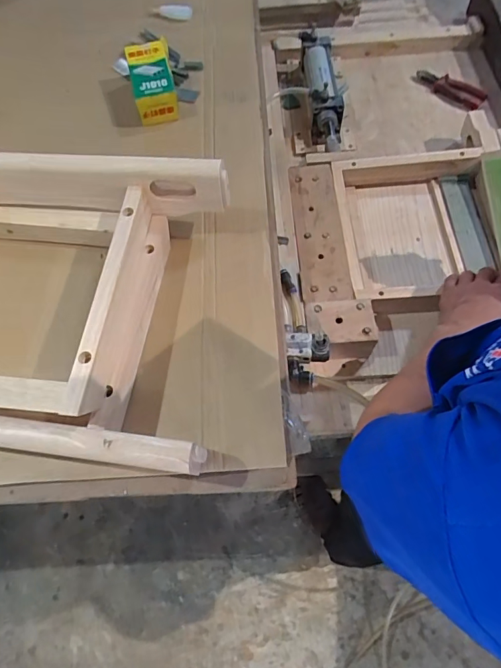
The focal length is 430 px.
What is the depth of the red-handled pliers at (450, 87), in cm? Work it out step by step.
Edge pixels: (416, 73), (482, 103)
Real size across the line of sight ≈ 15.9 cm
Size in pixels = √((482 - 416)² + (103 - 73)²) = 72 px
Depth = focal length · real size / size in pixels = 430 · 15.9 / 72 = 95.0 cm
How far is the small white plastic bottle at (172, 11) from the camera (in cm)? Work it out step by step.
Edge pixels: (151, 11), (192, 14)
Real size across the line of sight ≈ 7.8 cm
Size in pixels = √((192 - 151)² + (14 - 11)²) = 41 px
Depth = focal length · real size / size in pixels = 430 · 7.8 / 41 = 81.8 cm
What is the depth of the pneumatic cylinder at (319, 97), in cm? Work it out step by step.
Edge pixels: (312, 29), (331, 151)
Real size across the line of sight ≈ 25.4 cm
Size in pixels = √((331 - 312)² + (151 - 29)²) = 123 px
Depth = focal length · real size / size in pixels = 430 · 25.4 / 123 = 88.8 cm
